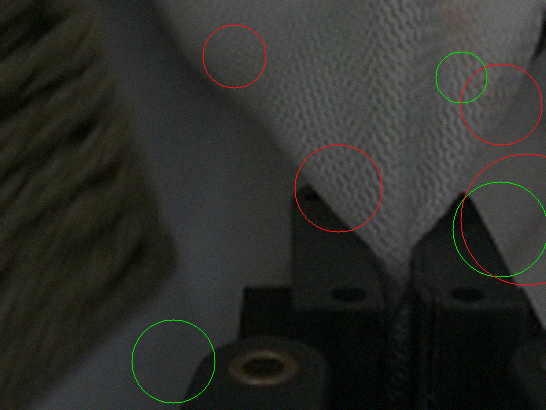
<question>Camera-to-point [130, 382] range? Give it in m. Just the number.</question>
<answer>0.138</answer>
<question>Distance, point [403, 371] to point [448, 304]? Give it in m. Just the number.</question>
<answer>0.014</answer>
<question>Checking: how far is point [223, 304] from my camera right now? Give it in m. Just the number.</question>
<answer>0.145</answer>
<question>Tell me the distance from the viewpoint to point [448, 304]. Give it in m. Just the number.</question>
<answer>0.083</answer>
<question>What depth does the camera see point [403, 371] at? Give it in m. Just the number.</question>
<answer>0.093</answer>
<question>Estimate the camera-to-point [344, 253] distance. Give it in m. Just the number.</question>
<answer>0.098</answer>
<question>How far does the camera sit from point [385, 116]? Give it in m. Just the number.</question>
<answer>0.100</answer>
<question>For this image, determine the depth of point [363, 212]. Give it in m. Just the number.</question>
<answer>0.101</answer>
